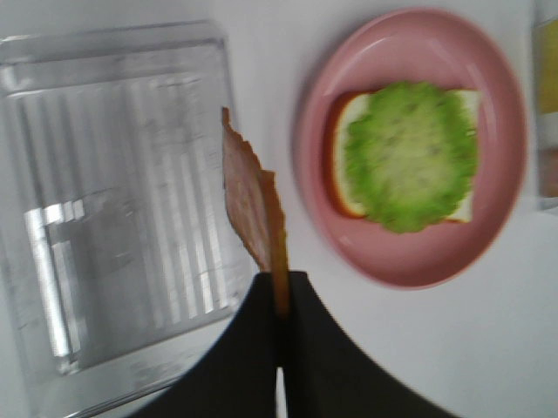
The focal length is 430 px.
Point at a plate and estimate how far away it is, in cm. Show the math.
Location: (421, 43)
Endpoints: (352, 265), (473, 25)
Span in the image = √((473 − 352)² + (265 − 25)²) = 269 px
True span ≈ 20.7 cm
Depth = focal length × true span ÷ span in the image = 430 × 20.7 ÷ 269 = 33.1 cm
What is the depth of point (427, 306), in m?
0.380
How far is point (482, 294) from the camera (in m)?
0.404
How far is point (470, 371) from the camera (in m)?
0.403
